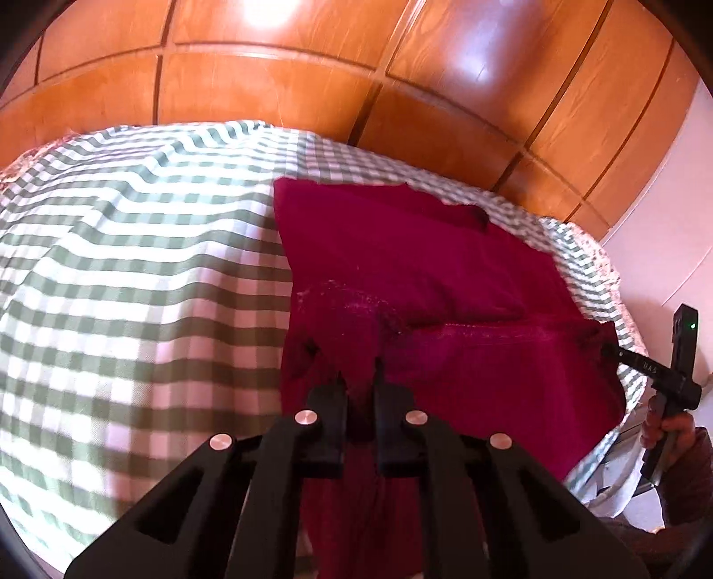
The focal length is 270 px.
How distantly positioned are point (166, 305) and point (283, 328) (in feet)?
0.282

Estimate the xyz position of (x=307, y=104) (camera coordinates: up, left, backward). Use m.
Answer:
(0.338, 0.083, -0.390)

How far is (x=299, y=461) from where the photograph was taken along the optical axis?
0.211 ft

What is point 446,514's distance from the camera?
0.043 m

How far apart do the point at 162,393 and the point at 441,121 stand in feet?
1.920

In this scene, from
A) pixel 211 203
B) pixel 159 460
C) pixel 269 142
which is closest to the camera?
pixel 159 460

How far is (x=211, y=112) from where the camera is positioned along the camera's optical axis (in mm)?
357

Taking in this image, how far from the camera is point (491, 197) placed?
512 mm

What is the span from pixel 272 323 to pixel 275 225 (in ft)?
0.337

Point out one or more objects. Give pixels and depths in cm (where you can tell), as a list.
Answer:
- wooden panelled wardrobe [312, 67]: 33.3 cm
- white wall [678, 223]
- dark red garment [401, 267]

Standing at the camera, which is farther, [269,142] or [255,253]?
[269,142]

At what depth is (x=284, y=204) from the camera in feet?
0.742

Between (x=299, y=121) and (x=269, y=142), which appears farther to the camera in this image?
(x=299, y=121)

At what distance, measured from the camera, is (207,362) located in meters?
0.141

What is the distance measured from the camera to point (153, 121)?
1.070ft

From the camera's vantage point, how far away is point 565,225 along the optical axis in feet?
2.347

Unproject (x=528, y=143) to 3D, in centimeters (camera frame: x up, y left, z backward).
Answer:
(36.8, -41.3, -48.0)
